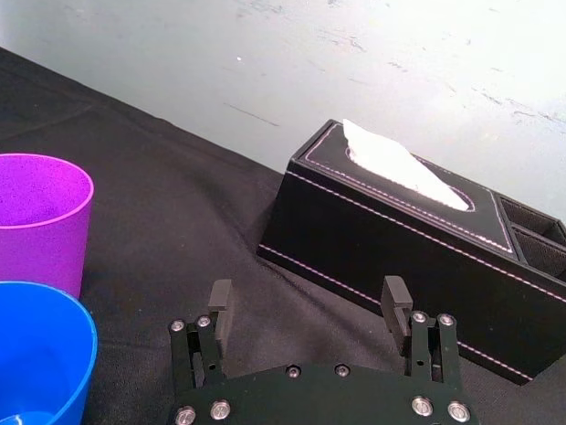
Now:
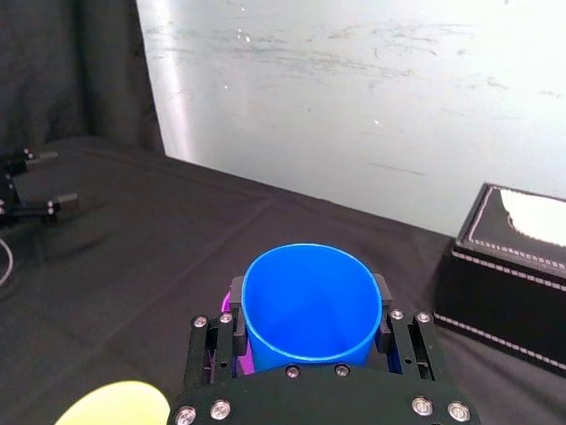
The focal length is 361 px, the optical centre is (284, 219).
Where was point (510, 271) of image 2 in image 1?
[340, 196]
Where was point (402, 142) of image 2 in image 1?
[262, 86]
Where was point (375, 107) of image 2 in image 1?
[240, 41]
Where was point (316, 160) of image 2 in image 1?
[168, 89]
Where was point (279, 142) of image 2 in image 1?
[126, 58]
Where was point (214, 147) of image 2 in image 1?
[38, 47]
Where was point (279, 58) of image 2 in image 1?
out of view
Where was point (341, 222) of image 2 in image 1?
[178, 145]
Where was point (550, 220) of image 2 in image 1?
[381, 155]
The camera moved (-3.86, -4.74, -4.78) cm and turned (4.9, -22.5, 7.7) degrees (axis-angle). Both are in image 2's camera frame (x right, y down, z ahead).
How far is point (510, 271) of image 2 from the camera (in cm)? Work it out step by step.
Match in image 1: (340, 196)
Lens distortion: small
Corrected for the turn = (340, 196) rotated by (-4.9, 22.5, -7.7) degrees = (501, 207)
Parallax in y = 207 − 271 = -64 px
Pixels from centre = 207 − 219 = -12 px
Depth = (focal length × move down − pixels from centre × move ahead) ÷ parallax = (361 × (-4.74) − (-12) × (-4.78)) ÷ (-64) = (-1711.14 − 57.36) ÷ (-64) = -1768.5 ÷ (-64) = 27.6 cm
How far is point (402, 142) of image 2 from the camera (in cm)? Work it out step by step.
Match in image 1: (262, 86)
Lens distortion: small
Corrected for the turn = (262, 86) rotated by (-4.9, 22.5, -7.7) degrees = (390, 110)
Parallax in y = 110 − 142 = -32 px
Pixels from centre = 110 − 219 = -109 px
Depth = (focal length × move down − pixels from centre × move ahead) ÷ parallax = (361 × (-4.74) − (-109) × (-4.78)) ÷ (-32) = (-1711.14 − 521.02) ÷ (-32) = -2232.16 ÷ (-32) = 69.8 cm
